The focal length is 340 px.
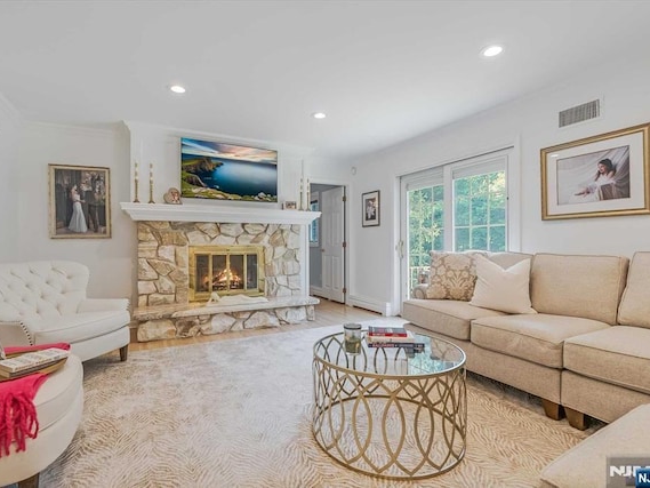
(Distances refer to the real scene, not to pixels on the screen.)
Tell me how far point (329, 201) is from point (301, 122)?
248cm

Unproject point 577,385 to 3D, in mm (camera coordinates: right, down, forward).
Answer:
(1364, 768, 1895)

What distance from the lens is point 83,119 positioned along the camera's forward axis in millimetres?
3553

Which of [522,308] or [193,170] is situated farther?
[193,170]

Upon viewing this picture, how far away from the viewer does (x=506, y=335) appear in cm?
220

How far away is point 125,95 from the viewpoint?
3011mm

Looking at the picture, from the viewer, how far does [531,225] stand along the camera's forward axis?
318 centimetres

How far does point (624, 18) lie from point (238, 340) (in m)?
3.93

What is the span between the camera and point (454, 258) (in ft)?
10.2

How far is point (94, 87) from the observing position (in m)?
2.83

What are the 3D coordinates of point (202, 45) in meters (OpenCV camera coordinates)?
(-0.83, -1.34, 2.26)

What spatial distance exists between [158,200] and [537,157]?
398cm

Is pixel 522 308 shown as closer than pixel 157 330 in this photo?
Yes

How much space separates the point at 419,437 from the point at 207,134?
3.83 m

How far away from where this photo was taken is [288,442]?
176 centimetres

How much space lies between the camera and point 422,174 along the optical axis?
14.6ft

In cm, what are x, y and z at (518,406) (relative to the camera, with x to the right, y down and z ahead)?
(122, 103, 220)

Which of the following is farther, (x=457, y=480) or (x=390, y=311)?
(x=390, y=311)

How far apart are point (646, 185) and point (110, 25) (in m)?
3.68

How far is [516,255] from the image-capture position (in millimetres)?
2949

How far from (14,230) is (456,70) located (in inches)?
177

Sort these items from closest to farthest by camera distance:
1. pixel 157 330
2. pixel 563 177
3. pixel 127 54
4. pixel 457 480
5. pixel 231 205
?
pixel 457 480, pixel 127 54, pixel 563 177, pixel 157 330, pixel 231 205

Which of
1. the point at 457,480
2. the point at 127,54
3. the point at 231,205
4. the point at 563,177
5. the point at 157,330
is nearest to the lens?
the point at 457,480
